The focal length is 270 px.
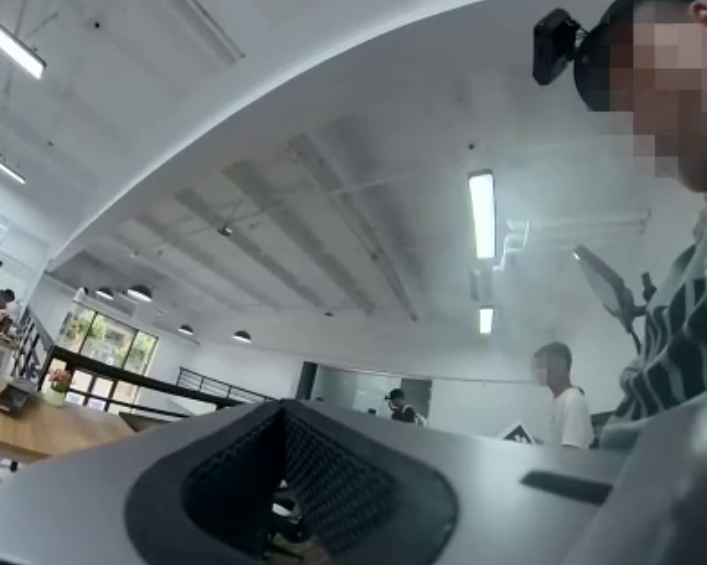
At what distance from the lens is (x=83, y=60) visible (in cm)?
143.0

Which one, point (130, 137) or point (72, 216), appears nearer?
point (130, 137)

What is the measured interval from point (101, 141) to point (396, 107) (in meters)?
4.038

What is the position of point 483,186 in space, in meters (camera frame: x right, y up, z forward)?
(1.008, 0.705, 2.014)

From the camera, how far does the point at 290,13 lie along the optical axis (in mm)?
1405

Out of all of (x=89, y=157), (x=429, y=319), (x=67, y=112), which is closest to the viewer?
(x=67, y=112)

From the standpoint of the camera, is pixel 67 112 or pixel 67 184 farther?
pixel 67 184

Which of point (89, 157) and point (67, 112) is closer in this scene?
point (67, 112)

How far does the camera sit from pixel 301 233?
4.222 metres

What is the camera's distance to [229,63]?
64.19 inches

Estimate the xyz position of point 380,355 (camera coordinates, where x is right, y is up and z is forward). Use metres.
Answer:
(0.673, -1.734, 6.599)

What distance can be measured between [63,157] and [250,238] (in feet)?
12.844

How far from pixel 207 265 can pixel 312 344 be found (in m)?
3.471

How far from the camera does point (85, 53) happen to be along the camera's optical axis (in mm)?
1368

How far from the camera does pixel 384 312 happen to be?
6956 millimetres

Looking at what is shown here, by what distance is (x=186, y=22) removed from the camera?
1.259 meters

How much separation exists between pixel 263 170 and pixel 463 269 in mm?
3250

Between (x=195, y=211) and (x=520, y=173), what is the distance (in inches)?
174.77

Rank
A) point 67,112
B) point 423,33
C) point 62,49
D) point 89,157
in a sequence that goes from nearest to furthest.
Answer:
point 423,33 → point 62,49 → point 67,112 → point 89,157

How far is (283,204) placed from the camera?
11.817 ft

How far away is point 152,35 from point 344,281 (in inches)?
195.00

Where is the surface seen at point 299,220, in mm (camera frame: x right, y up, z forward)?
(-798, 952, 4028)

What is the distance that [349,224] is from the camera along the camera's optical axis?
329.6 centimetres
